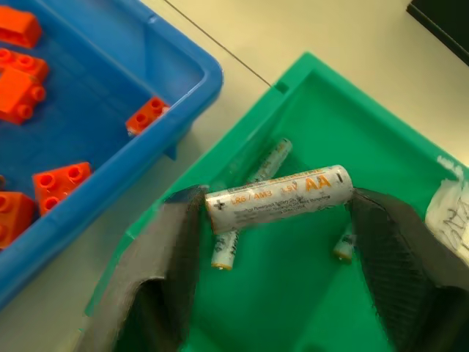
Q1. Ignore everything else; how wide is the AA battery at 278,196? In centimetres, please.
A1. 1.3 centimetres

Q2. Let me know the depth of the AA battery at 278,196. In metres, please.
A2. 0.095 metres

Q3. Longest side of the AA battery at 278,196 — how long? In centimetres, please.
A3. 4.8 centimetres

